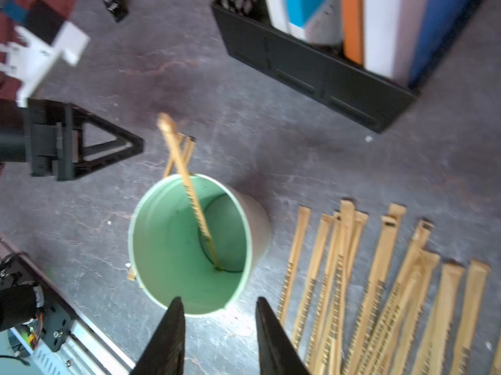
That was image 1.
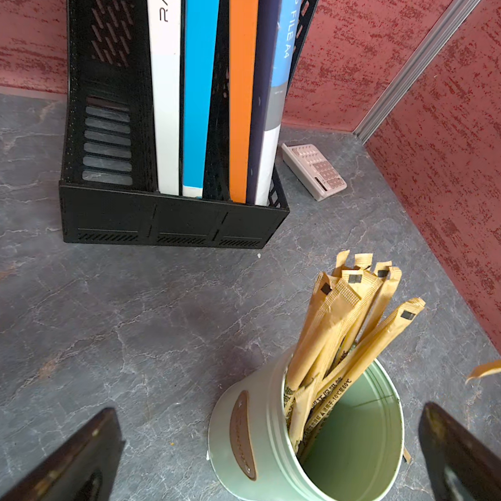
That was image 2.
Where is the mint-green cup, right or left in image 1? left
